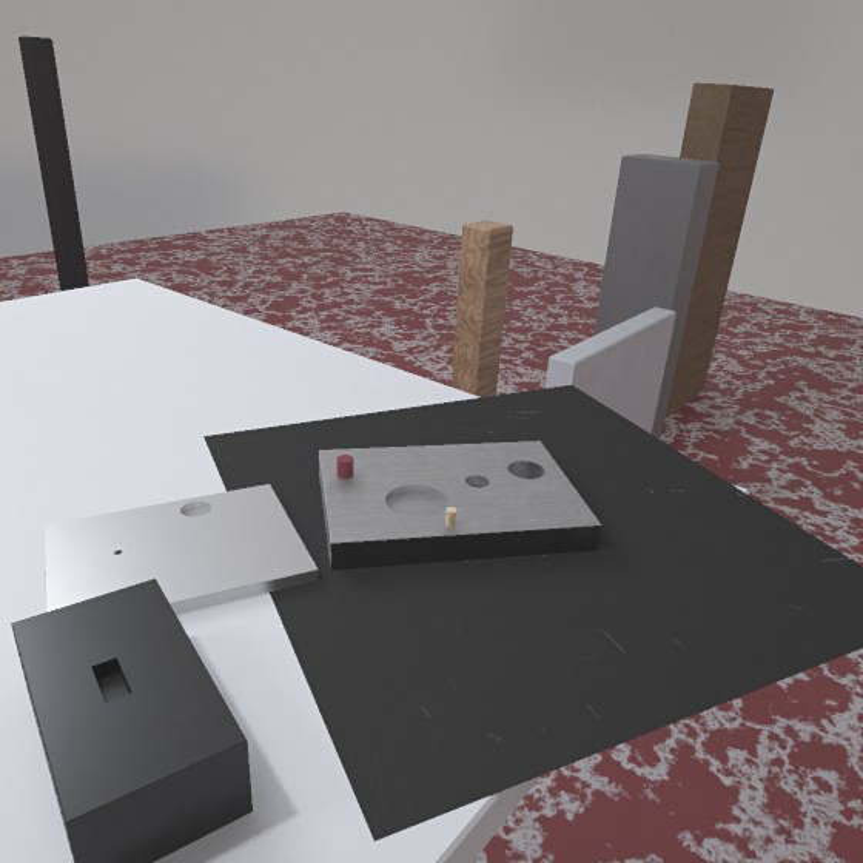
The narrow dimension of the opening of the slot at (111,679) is 1.0 cm.
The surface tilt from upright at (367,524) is 90 deg.
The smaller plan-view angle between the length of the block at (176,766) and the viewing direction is 37 deg.
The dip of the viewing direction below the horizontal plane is 26 deg.
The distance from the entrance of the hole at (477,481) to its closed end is 0.7 cm.
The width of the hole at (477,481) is 1.7 cm.
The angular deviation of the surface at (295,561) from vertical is 90 deg.
